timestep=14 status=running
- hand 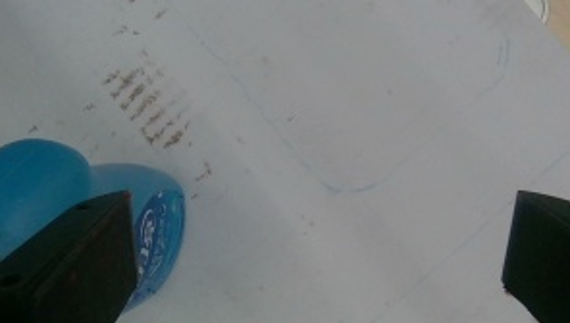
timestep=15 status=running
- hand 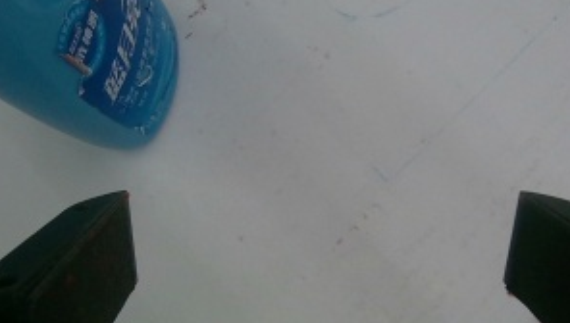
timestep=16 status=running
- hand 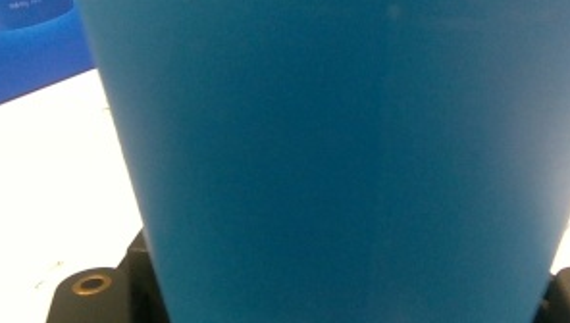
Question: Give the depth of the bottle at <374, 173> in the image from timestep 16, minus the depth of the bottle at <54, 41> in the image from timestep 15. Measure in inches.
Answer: -4.0 inches.

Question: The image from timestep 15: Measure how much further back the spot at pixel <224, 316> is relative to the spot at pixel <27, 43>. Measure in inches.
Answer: Approx. 4.7 inches.

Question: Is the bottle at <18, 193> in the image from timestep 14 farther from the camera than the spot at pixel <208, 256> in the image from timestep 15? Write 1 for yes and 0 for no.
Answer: 0

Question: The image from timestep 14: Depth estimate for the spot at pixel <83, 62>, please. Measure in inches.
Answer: Approx. 12.4 inches.

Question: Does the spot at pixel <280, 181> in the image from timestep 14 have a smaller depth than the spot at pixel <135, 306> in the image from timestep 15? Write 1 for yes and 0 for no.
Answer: 0

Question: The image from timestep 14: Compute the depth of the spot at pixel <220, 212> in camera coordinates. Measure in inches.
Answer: Approx. 12.2 inches.

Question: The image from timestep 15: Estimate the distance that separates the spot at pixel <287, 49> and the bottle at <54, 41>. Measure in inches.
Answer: Approx. 6.0 inches.

